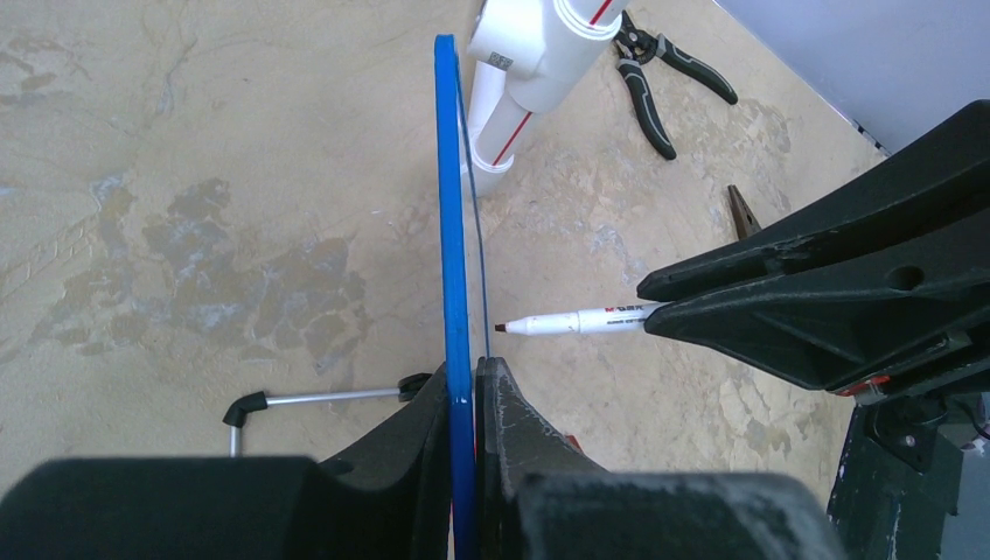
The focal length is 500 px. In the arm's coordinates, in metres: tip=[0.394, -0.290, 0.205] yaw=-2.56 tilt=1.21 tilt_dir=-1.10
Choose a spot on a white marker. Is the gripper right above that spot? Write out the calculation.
White marker: at (606, 320)
Spot straight below the gripper: (402, 419)
Offset right in the image ≈ 0.056 m
Offset up in the image ≈ 0.025 m
Image right, in the arm's axes = (cos(yaw), sin(yaw)) = (cos(-2.56), sin(-2.56)) = (-0.836, -0.549)
Image up, in the arm's axes = (-sin(yaw), cos(yaw)) = (0.549, -0.836)
Move = offset right × image right + offset up × image up = 0.056 × (-0.836, -0.549) + 0.025 × (0.549, -0.836) = (-0.033, -0.052) m
Goal = tip + move = (0.394, -0.290) + (-0.033, -0.052) = (0.361, -0.342) m
Distance to move = √((-0.033)² + (-0.052)²) = 0.062 m
Lined up (within 0.02 m)? 0.062 ≥ 0.02, so no
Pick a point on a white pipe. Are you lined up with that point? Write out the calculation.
White pipe: at (541, 40)
Spot straight below the gripper: (402, 419)
Offset right in the image ≈ 0.030 m
Offset up in the image ≈ 0.149 m
Image right, in the arm's axes = (cos(yaw), sin(yaw)) = (cos(-2.56), sin(-2.56)) = (-0.836, -0.549)
Image up, in the arm's axes = (-sin(yaw), cos(yaw)) = (0.549, -0.836)
Move = offset right × image right + offset up × image up = 0.030 × (-0.836, -0.549) + 0.149 × (0.549, -0.836) = (0.057, -0.141) m
Goal = tip + move = (0.394, -0.290) + (0.057, -0.141) = (0.451, -0.431) m
Distance to move = √(0.057² + (-0.141)²) = 0.152 m
Lined up (within 0.02 m)? 0.152 ≥ 0.02, so no
